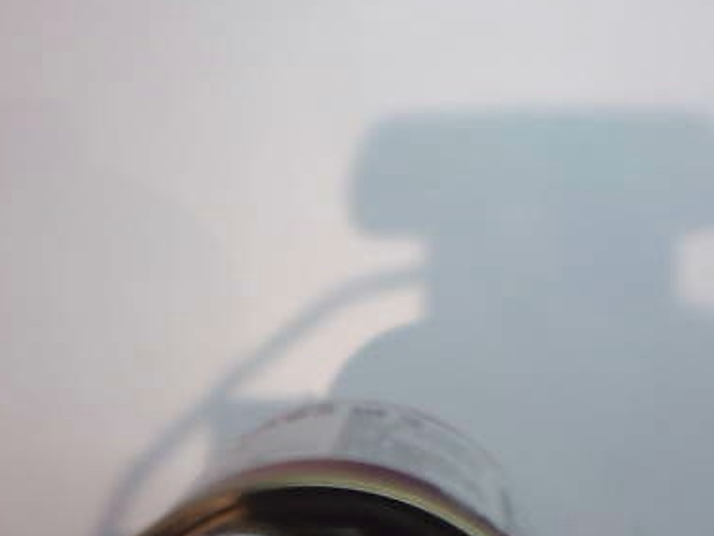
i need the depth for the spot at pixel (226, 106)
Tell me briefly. About 19.7 cm.
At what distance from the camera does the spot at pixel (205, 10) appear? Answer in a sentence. The depth is 19.7 cm.
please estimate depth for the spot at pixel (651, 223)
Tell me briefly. Roughly 18.4 cm from the viewpoint.
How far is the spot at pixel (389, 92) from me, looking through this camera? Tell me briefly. 19.2 cm.
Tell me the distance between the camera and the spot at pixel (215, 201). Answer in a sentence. It's about 19.8 cm away.
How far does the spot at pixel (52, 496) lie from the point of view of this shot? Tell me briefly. 20.4 cm or so.
